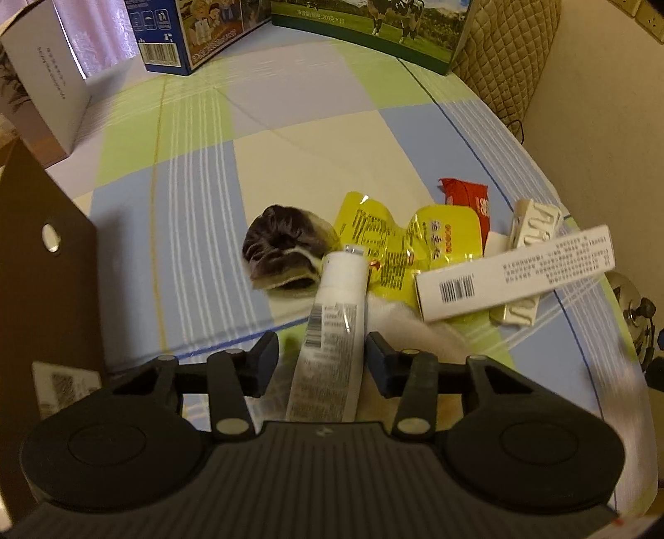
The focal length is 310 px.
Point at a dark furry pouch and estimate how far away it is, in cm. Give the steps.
Position in the image: (284, 255)
Endpoints: (264, 291), (308, 211)
Size in the image = √((308 - 264)² + (291 - 211)²) = 91 px
Real size ≈ 5.4 cm
Distance = focal length · real size / size in the image = 310 · 5.4 / 91 = 18.4 cm
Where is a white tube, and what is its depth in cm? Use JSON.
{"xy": [332, 332], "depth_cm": 16.6}
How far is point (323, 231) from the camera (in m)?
0.187
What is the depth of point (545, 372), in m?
0.181
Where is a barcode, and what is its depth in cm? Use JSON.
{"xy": [457, 289], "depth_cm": 14.9}
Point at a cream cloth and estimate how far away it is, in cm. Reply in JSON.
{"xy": [415, 324], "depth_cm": 15.6}
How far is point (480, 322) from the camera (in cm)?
19.8
